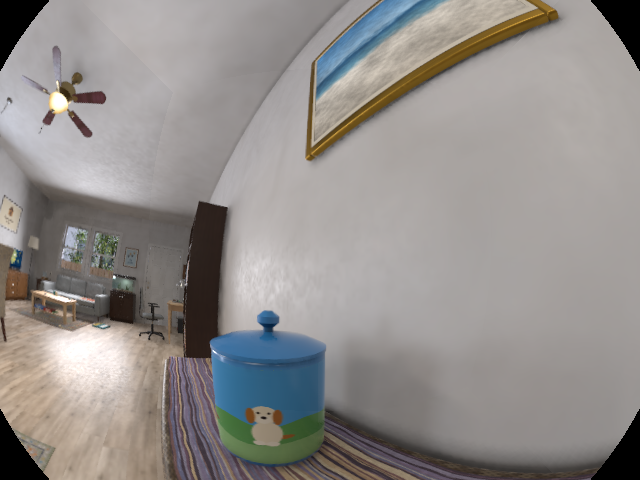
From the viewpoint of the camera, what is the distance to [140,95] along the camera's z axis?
1.274 metres

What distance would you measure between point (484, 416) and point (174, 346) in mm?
4192

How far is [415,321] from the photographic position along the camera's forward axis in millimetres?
332

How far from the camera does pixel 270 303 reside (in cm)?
79.6

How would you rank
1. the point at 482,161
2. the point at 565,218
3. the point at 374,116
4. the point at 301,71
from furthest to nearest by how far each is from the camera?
the point at 301,71 > the point at 374,116 > the point at 482,161 > the point at 565,218

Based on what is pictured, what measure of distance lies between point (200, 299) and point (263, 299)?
0.962 meters

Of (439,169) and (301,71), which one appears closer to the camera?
(439,169)

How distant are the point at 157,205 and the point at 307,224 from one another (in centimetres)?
473.3

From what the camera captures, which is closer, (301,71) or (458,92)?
(458,92)

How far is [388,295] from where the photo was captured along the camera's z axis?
390 mm

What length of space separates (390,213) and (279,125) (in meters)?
0.984

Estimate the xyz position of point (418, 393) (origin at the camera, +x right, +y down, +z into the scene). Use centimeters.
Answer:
(17.1, 26.7, 28.6)

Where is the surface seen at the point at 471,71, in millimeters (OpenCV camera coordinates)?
(307, -342, 270)

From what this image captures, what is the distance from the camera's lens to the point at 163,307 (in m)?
4.435

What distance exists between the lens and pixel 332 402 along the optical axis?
0.441 m

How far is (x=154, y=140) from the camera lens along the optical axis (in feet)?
6.416

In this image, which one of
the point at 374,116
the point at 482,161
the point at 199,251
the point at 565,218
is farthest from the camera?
the point at 199,251

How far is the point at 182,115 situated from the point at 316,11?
165.0cm

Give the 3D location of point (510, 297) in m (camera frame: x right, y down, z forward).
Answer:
(0.263, 0.079, 0.212)

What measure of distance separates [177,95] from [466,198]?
2349 millimetres

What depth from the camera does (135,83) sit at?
1119 mm

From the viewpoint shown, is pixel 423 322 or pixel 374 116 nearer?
pixel 423 322

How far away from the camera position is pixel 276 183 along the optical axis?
94.7cm
